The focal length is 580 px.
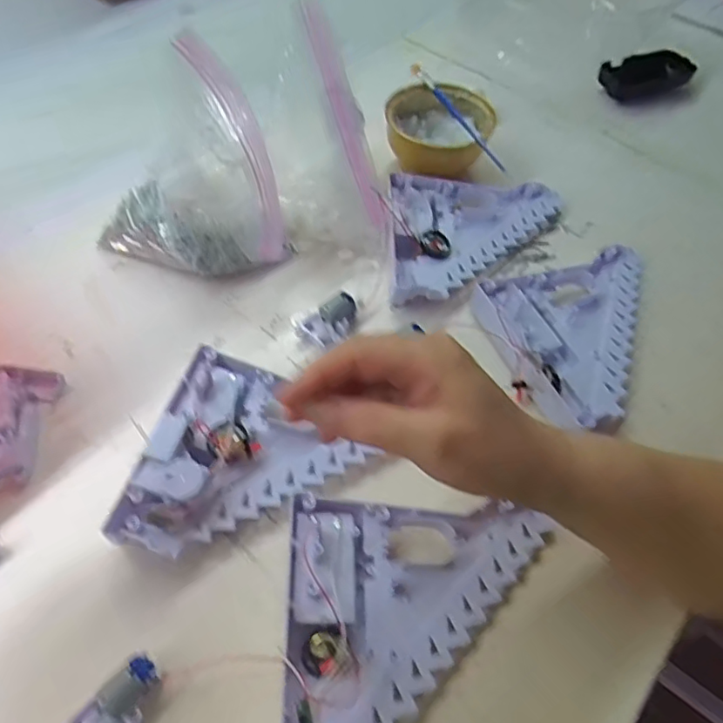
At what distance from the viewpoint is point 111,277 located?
46.7 cm

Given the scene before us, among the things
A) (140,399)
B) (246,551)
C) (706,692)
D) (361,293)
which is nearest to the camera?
(246,551)

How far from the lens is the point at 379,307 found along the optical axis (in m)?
0.46

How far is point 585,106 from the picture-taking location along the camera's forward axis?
0.66 metres

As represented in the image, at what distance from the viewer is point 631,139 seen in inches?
23.74

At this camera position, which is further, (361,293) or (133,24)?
(133,24)

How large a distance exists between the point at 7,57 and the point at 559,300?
748mm

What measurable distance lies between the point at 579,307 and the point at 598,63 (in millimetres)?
377

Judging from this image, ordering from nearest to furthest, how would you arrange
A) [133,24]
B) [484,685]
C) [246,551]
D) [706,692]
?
[484,685] → [246,551] → [133,24] → [706,692]

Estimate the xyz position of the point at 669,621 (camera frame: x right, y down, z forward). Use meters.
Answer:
(0.171, 0.145, 0.322)

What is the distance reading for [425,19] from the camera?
0.77 metres

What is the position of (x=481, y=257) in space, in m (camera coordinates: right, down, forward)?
(0.099, -0.086, 0.478)

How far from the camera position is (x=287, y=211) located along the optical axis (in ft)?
1.61

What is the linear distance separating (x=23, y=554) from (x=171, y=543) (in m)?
0.09

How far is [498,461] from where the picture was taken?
0.827ft

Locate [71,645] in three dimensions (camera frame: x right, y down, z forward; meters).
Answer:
(-0.159, 0.156, 0.318)

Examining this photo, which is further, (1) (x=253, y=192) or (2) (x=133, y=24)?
(2) (x=133, y=24)

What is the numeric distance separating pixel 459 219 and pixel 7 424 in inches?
14.73

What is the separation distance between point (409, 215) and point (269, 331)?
15.4cm

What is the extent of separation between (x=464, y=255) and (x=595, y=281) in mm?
106

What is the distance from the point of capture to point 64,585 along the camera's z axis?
335 millimetres

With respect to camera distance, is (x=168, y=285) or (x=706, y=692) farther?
(x=706, y=692)

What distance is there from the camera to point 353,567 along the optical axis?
0.33 m
